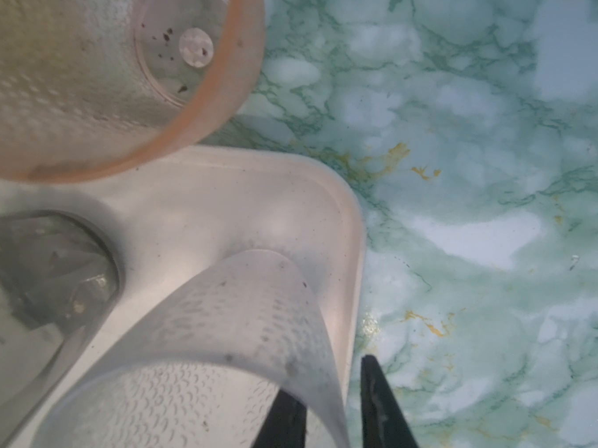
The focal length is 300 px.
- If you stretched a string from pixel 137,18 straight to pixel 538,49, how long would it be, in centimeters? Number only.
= 16.5
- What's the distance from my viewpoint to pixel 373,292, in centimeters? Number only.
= 15.1
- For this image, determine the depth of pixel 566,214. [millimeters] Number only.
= 133
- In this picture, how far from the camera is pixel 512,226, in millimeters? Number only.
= 137
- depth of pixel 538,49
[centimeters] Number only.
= 11.3
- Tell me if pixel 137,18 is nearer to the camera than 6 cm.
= no
